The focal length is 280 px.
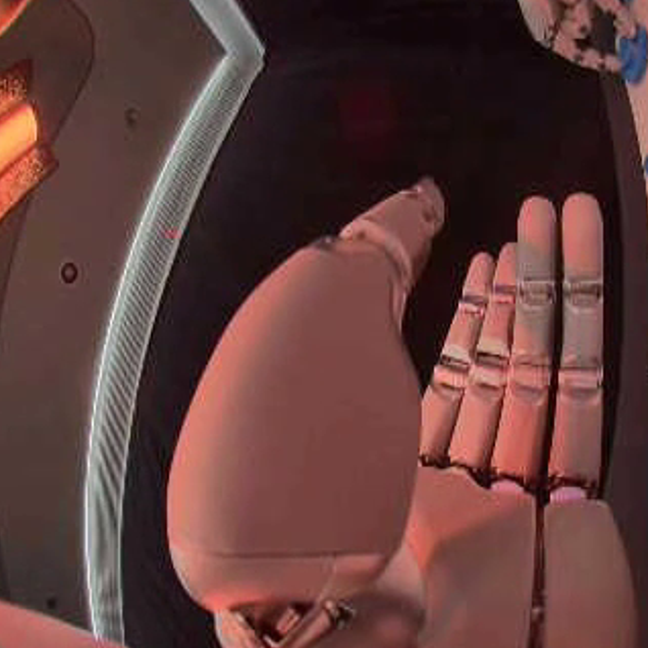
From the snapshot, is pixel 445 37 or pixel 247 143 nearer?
pixel 445 37

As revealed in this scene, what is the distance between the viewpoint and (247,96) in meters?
1.460

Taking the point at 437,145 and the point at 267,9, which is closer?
the point at 437,145

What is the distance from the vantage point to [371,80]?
3.143 feet

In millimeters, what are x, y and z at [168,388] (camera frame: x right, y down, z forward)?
(-674, 219, 1101)

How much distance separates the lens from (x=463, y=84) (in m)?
0.734

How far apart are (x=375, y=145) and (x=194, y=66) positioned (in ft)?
4.378

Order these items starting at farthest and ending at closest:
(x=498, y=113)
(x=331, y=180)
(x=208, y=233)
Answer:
1. (x=208, y=233)
2. (x=331, y=180)
3. (x=498, y=113)

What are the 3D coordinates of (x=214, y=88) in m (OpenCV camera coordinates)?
(-0.729, -1.110, 1.411)

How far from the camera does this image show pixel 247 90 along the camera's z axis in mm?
1502

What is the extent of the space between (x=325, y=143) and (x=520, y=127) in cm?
70.9

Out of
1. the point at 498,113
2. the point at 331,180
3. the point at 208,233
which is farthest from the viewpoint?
the point at 208,233

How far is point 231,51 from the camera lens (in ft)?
4.770

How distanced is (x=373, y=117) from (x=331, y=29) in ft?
2.691

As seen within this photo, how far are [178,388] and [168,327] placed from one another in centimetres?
26.0

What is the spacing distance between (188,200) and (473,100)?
1354mm

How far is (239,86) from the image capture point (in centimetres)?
148.5

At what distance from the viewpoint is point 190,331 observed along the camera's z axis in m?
1.106

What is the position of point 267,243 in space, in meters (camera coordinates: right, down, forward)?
(-0.211, -0.233, 1.004)

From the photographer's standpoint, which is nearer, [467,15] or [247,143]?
[467,15]

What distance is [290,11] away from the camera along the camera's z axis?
1.361 m

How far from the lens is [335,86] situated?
106.1 centimetres

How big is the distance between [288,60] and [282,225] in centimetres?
101.7
